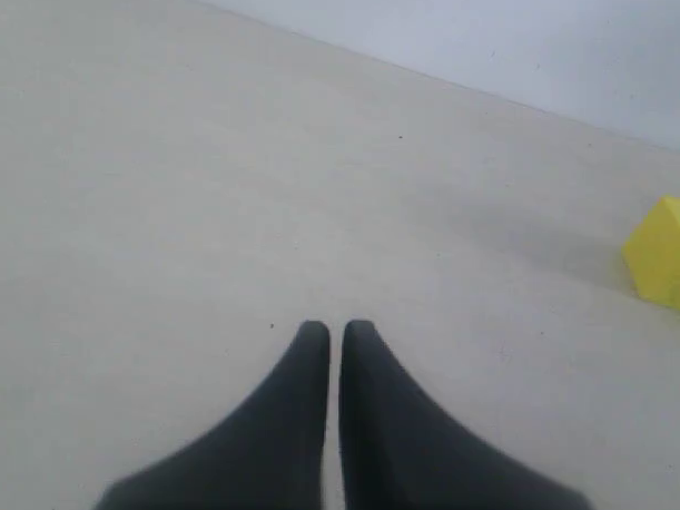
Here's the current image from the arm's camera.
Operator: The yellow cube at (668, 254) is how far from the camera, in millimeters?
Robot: 401mm
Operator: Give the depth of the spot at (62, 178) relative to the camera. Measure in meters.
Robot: 0.370m
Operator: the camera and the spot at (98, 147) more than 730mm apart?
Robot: No
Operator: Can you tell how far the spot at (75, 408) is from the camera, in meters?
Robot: 0.259m
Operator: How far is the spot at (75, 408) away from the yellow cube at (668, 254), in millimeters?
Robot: 394mm
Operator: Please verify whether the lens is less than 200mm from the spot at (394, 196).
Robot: No
